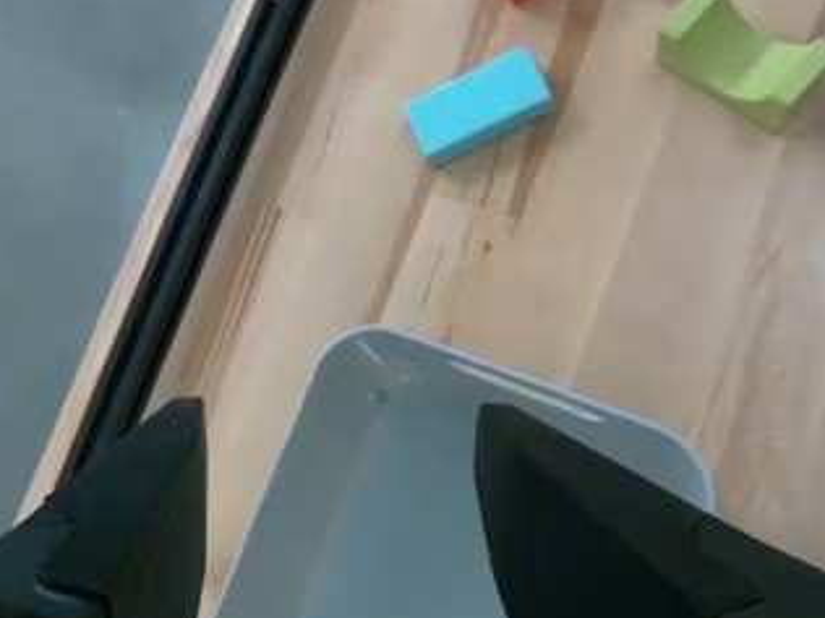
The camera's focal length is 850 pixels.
Report the longest visible dimension of the cyan block near column 489, row 100. Use cm. Round it.
Answer: roughly 6 centimeters
For a two-finger grasp, how wide is the cyan block near column 489, row 100 (cm)? Round it.
Answer: roughly 3 centimeters
Roughly how far is the cyan block near column 489, row 100 from the lime green block near column 758, row 71 in the actual scene (cm)? Round it.
Answer: roughly 11 centimeters
How far from the camera would you say the lime green block near column 758, row 71 is (cm)? Round it.
Answer: roughly 34 centimeters
